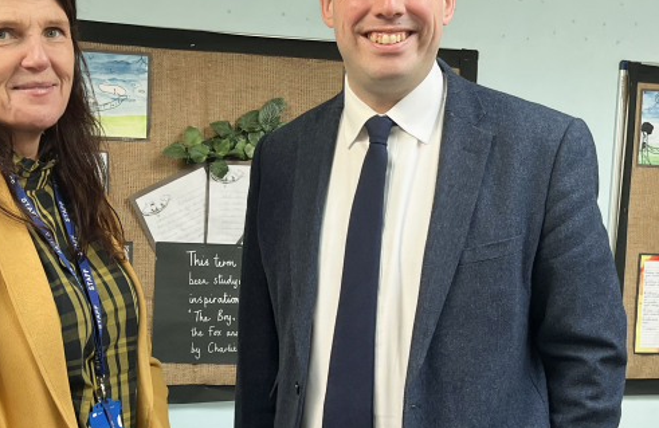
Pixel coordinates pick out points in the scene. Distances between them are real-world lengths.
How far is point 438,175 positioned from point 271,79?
4.08 feet

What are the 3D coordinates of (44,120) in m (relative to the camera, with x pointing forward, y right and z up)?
(1.15, -0.44, 0.15)

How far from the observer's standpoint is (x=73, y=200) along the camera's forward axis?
4.29 feet

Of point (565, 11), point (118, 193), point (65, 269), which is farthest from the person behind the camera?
point (565, 11)

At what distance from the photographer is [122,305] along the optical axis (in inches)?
49.4

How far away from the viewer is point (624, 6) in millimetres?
2765

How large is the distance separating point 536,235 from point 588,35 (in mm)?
1709

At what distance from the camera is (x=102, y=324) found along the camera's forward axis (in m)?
1.18

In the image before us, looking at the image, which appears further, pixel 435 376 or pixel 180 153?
pixel 180 153

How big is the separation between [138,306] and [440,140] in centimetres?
59

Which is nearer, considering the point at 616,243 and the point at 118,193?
the point at 118,193

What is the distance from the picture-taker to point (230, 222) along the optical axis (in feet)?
7.76

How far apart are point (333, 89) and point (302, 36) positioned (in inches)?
7.4

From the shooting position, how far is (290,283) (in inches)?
53.7

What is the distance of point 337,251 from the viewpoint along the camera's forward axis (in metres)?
1.32

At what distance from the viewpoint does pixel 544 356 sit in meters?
1.30

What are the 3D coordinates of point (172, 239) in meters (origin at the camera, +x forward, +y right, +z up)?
(2.31, -0.48, -0.08)

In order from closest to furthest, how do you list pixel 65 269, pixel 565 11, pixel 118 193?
pixel 65 269 → pixel 118 193 → pixel 565 11

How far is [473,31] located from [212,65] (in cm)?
88

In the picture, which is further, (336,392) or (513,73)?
(513,73)

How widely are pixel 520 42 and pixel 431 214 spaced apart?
1.60 meters

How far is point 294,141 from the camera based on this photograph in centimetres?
148

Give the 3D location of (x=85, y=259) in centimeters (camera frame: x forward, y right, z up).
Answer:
(123, -40, -8)
